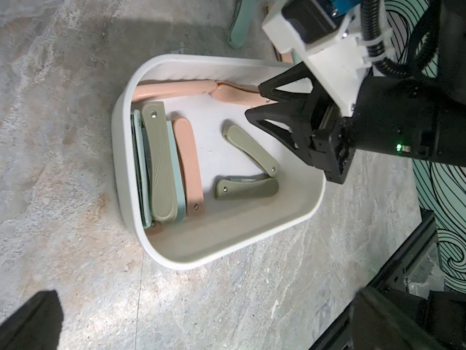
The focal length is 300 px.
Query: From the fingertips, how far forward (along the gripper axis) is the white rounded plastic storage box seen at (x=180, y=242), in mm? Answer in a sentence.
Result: The forward offset of the white rounded plastic storage box seen at (x=180, y=242) from the gripper's fingertips along the gripper's pointing direction is 136 mm.
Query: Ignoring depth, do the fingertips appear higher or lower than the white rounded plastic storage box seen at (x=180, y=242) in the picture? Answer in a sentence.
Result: In the picture, the fingertips appear lower than the white rounded plastic storage box seen at (x=180, y=242).
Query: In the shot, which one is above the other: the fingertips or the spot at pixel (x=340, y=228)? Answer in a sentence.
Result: The spot at pixel (x=340, y=228) appears above the fingertips in the shot.
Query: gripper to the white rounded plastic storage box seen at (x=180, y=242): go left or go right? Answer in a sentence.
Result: The white rounded plastic storage box seen at (x=180, y=242) is positioned to the gripper's left.
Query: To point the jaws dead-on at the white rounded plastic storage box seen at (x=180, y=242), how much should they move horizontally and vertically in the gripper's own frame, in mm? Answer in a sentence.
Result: In the tool frame, pointing the fingers straight at the white rounded plastic storage box seen at (x=180, y=242) calls for a shift of 20 mm left and 115 mm down.
